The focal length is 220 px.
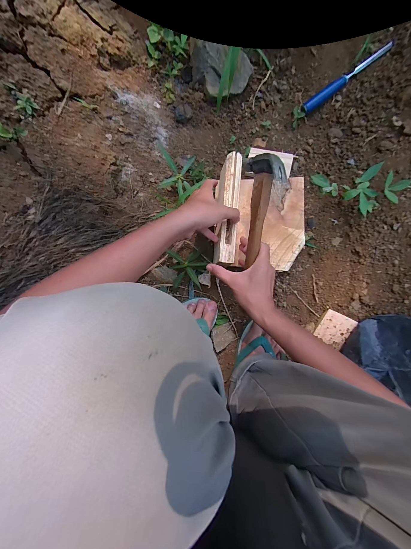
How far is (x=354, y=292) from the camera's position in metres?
0.496

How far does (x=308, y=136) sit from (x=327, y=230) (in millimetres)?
238

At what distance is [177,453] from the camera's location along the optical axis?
7.6cm

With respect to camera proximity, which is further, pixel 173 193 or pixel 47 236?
pixel 173 193

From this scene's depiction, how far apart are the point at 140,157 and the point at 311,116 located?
1.368 ft

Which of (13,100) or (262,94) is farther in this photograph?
(262,94)

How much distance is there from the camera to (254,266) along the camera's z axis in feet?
1.282

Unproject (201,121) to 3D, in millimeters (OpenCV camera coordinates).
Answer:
(-10, -367, 539)

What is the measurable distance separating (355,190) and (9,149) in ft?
2.129

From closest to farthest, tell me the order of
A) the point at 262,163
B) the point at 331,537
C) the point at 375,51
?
the point at 331,537, the point at 262,163, the point at 375,51

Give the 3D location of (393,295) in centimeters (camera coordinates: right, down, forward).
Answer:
(40.3, 4.5, 47.9)

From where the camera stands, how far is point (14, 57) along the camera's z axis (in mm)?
407

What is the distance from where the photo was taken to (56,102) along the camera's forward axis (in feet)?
1.435

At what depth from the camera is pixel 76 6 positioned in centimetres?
44.0

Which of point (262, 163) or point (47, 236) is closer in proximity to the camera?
point (262, 163)

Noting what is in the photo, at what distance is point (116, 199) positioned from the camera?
48.6 cm

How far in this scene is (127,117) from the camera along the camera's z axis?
486mm

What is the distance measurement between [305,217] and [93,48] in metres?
0.561

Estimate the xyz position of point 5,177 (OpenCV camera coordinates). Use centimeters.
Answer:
(-36.9, -17.9, 41.3)

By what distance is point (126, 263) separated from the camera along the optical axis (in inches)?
12.06

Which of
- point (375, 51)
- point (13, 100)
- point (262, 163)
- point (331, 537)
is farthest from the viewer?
point (375, 51)

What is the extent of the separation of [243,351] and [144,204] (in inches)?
15.81

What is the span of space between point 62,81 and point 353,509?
0.707 meters
